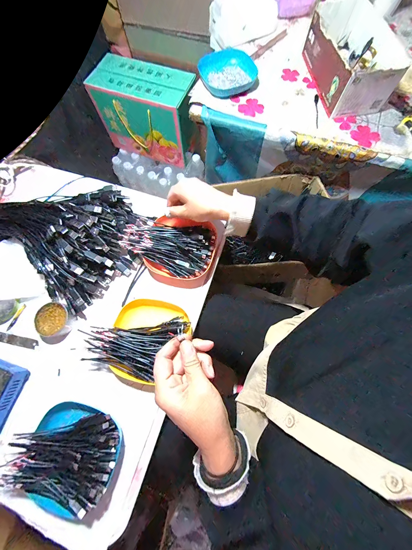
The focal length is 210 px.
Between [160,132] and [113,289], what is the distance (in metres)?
0.60

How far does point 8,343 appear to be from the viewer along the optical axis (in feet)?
1.36

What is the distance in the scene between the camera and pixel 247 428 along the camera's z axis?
12.77 inches

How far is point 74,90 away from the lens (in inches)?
29.21

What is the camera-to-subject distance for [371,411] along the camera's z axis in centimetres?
17.7

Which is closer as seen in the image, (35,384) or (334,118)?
(35,384)

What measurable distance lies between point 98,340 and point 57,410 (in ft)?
0.45

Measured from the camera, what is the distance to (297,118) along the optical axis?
0.52m

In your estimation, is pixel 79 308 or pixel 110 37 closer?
pixel 79 308

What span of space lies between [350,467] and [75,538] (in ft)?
1.37

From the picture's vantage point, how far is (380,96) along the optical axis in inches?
19.02

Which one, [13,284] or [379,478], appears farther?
[13,284]

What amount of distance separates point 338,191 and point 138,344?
0.71 meters

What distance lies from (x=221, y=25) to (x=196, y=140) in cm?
31.7

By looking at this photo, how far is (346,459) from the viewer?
17.5 centimetres

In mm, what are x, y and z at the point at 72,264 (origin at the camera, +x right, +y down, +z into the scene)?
(-249, -19, 397)

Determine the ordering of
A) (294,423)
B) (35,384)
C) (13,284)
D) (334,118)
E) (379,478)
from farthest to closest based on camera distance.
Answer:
(334,118) > (13,284) > (35,384) > (294,423) > (379,478)

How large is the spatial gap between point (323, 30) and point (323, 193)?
1.165ft

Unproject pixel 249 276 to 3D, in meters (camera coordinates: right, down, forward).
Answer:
(0.114, 0.004, 0.552)

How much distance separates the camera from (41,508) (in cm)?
32.2

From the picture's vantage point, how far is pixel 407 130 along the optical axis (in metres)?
0.50

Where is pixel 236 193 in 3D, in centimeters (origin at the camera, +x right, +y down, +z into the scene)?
(5.0, -13.5, 35.6)

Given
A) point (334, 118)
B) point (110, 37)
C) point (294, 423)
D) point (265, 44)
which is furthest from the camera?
point (110, 37)
